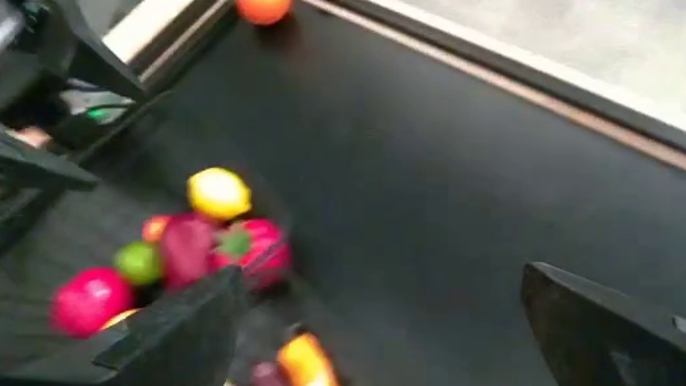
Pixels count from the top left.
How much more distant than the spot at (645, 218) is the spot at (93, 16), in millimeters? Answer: 1812
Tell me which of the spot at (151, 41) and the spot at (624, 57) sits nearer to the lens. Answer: spot at (151, 41)
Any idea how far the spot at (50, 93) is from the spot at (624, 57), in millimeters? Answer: 1647
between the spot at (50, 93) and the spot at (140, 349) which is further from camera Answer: spot at (50, 93)
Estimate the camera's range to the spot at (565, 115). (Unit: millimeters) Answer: 470
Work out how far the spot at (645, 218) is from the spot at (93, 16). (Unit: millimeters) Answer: 2560
